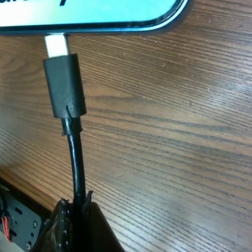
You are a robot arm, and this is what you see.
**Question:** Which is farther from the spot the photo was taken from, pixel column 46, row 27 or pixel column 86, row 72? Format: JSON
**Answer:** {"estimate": "pixel column 86, row 72"}

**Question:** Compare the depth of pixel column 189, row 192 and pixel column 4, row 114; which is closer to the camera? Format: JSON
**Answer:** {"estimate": "pixel column 189, row 192"}

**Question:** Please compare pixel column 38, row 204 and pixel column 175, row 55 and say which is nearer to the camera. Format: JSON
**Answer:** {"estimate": "pixel column 175, row 55"}

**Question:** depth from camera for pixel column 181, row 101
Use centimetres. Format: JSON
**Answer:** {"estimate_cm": 27.9}

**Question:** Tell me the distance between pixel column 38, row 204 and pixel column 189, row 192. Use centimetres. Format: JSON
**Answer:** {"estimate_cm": 22.6}

